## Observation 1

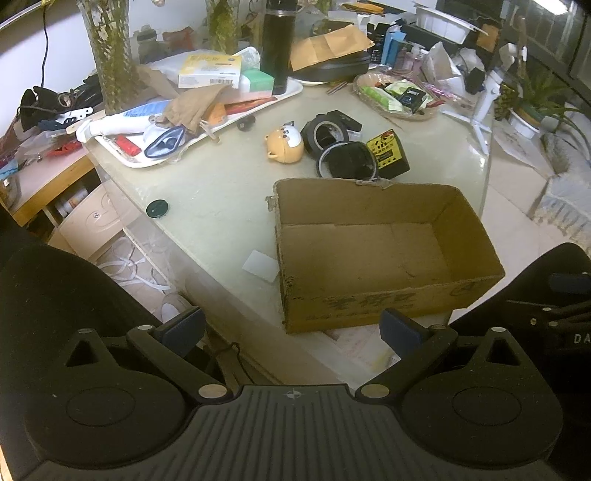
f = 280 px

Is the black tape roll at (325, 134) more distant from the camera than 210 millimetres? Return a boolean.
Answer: True
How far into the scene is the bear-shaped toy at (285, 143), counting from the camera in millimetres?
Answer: 376
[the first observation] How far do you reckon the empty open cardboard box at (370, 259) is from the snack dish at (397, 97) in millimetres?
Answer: 506
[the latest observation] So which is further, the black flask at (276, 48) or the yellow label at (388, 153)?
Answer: black flask
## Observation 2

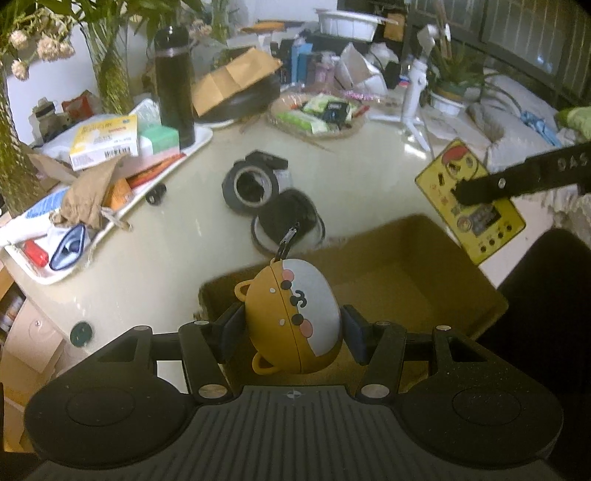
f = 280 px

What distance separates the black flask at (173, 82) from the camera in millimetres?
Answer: 385
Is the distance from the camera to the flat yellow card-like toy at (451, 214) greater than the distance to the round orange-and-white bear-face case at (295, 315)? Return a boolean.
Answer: True
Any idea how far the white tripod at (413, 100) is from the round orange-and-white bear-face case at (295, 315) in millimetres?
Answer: 664
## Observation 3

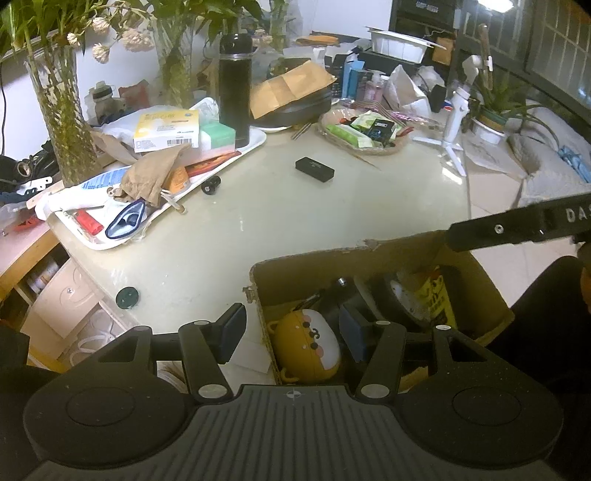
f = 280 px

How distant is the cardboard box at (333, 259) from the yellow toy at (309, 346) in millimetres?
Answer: 88
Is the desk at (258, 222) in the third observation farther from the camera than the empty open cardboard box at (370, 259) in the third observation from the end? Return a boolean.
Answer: True
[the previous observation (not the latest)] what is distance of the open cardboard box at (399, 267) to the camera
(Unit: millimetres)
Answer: 309
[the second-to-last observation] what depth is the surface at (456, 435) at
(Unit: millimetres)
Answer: 39
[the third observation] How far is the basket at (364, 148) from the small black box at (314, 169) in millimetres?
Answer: 156
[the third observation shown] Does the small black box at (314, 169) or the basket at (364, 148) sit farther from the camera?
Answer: basket
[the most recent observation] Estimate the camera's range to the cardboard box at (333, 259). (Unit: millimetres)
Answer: 263
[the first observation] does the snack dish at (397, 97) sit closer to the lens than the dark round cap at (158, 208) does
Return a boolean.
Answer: False
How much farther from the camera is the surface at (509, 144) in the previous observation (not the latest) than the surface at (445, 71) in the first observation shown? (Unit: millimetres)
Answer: 391
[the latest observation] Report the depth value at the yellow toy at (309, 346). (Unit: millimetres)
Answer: 213
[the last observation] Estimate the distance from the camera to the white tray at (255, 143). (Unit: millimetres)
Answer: 551
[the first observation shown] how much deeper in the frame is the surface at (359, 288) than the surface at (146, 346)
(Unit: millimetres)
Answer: 213
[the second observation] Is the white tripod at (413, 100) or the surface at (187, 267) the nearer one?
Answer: surface at (187, 267)
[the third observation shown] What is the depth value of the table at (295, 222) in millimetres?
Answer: 399
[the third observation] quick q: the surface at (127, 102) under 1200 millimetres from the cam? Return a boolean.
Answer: True
